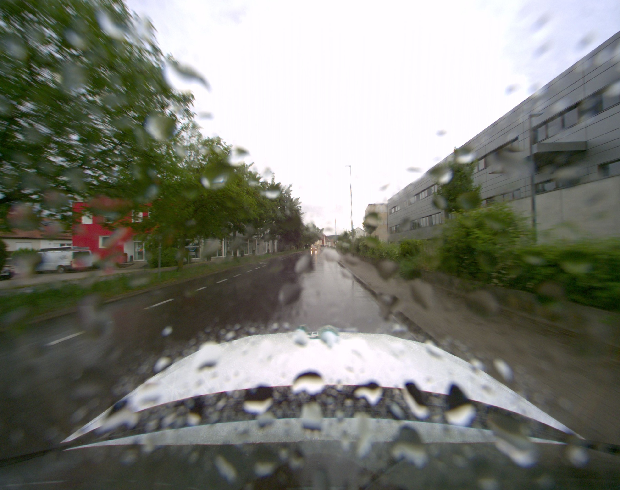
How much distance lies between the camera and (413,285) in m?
7.65

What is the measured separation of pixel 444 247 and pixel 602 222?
10104 millimetres

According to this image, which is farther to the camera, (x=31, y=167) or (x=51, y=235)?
(x=51, y=235)

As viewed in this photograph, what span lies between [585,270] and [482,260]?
1.99m

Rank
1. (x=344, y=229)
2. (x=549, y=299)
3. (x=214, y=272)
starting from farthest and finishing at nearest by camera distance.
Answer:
(x=344, y=229), (x=214, y=272), (x=549, y=299)

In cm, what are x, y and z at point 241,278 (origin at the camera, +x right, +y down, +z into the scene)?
(-349, 164, 1111)

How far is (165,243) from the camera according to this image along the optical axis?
44.8ft

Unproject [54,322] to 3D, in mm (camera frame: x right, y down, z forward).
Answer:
(-5461, 1635, 4872)

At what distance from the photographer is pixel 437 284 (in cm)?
733

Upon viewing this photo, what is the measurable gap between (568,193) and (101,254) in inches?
1553

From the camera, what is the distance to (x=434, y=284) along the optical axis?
7518mm

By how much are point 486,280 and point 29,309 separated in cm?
987

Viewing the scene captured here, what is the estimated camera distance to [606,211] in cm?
1020

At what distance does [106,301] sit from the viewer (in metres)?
6.36

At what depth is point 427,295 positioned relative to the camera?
622cm

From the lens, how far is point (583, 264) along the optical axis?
3243 millimetres

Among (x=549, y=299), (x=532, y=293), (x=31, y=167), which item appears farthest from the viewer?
(x=31, y=167)

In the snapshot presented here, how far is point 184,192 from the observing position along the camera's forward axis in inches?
356

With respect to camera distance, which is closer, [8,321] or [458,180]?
[8,321]

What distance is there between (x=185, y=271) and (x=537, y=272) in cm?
1457

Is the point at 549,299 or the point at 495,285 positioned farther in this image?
the point at 495,285

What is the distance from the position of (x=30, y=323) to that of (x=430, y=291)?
9259mm

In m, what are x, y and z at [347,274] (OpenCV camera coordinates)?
(1.78, 1.61, 12.42)
